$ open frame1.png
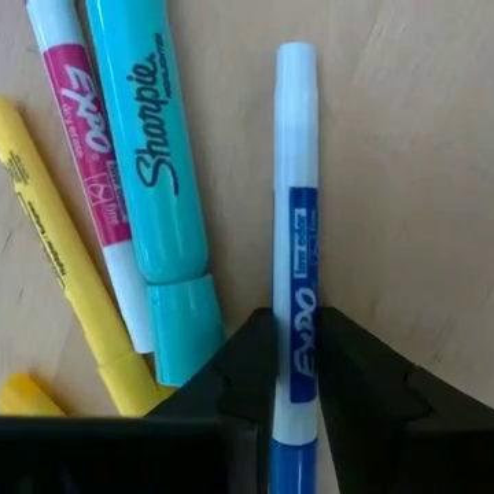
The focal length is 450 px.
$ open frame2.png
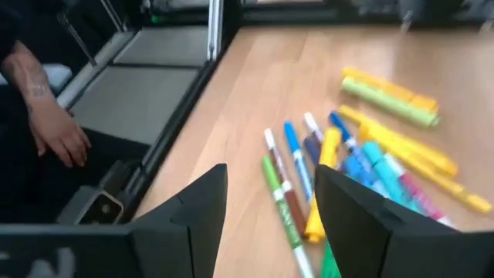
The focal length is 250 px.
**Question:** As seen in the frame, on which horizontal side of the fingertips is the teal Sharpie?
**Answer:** right

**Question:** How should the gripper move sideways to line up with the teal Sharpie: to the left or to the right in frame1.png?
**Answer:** left

